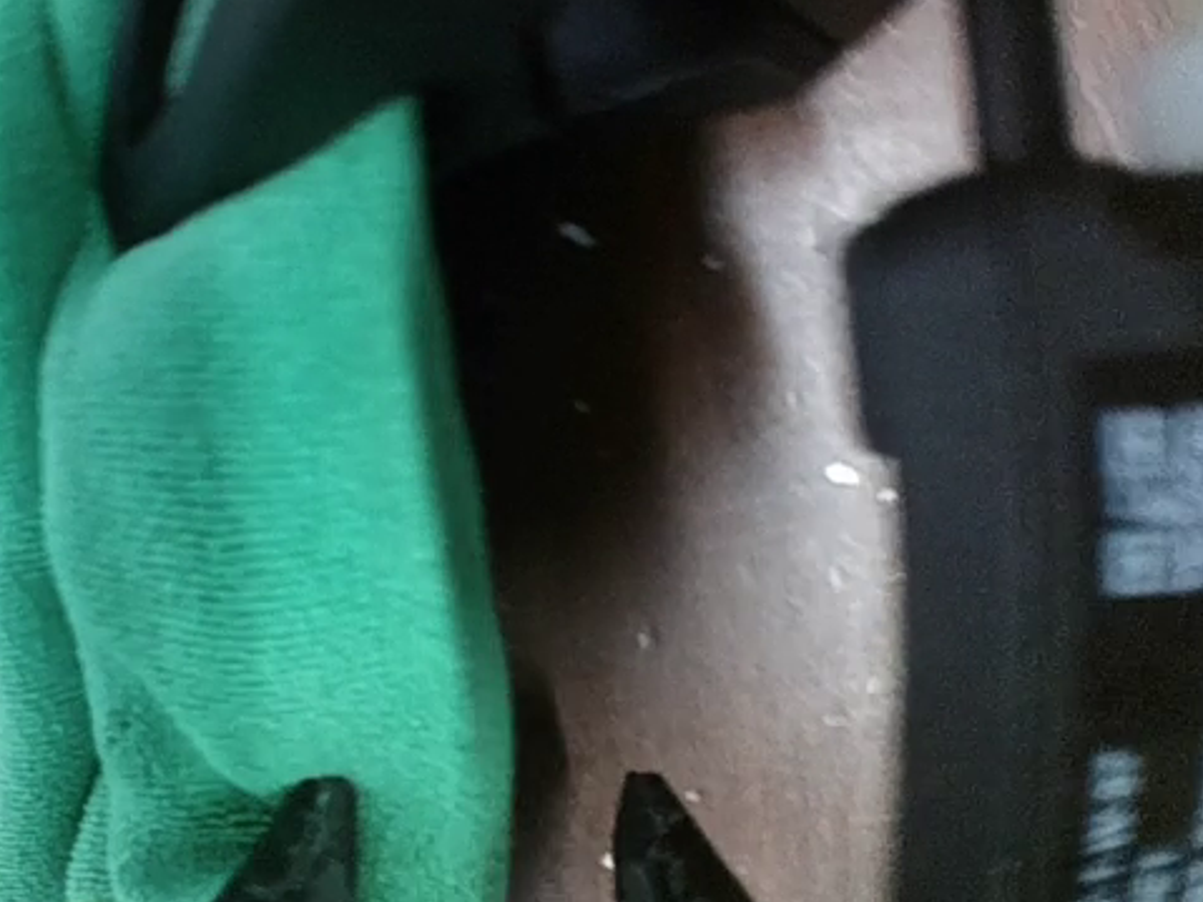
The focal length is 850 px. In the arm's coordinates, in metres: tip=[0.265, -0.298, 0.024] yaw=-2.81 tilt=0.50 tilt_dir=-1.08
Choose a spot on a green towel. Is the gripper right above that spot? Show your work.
Green towel: at (61, 551)
Spot straight below the gripper: (486, 815)
Offset right in the image ≈ -0.048 m
Offset up in the image ≈ 0.032 m
Image right, in the arm's axes = (cos(yaw), sin(yaw)) = (cos(-2.81), sin(-2.81)) = (-0.946, -0.326)
Image up, in the arm's axes = (-sin(yaw), cos(yaw)) = (0.326, -0.946)
Move = offset right × image right + offset up × image up = -0.048 × (-0.946, -0.326) + 0.032 × (0.326, -0.946) = (0.056, -0.015) m
Target = tip + move = (0.265, -0.298) + (0.056, -0.015) = (0.321, -0.313) m
Length of the move = √(0.056² + (-0.015)²) = 0.058 m
Lined up (within 0.02 m)? 0.058 ≥ 0.02, so no
